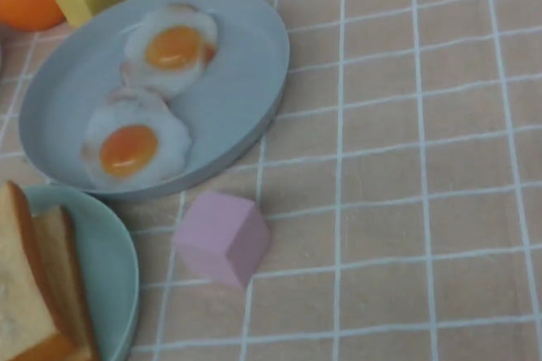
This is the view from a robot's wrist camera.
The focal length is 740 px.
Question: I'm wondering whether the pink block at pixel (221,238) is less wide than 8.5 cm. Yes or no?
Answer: Yes

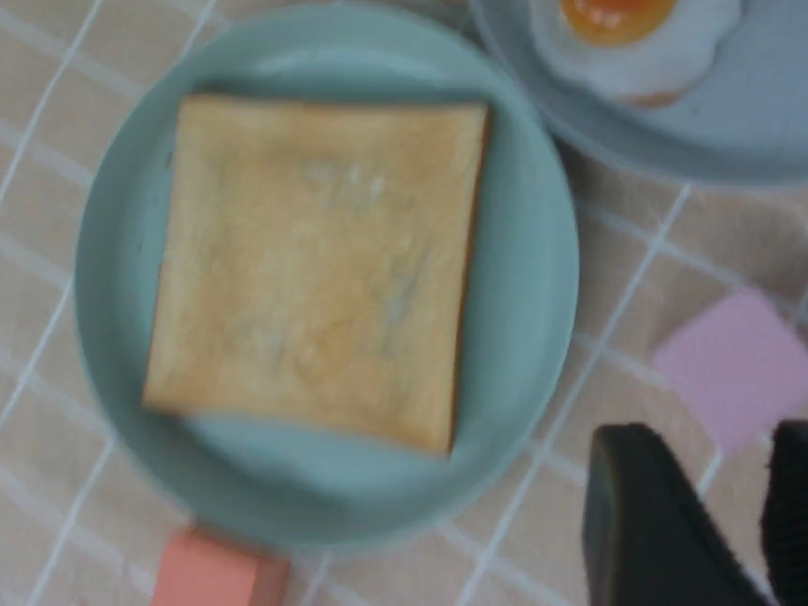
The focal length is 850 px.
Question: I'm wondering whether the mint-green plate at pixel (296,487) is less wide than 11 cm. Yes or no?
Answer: No

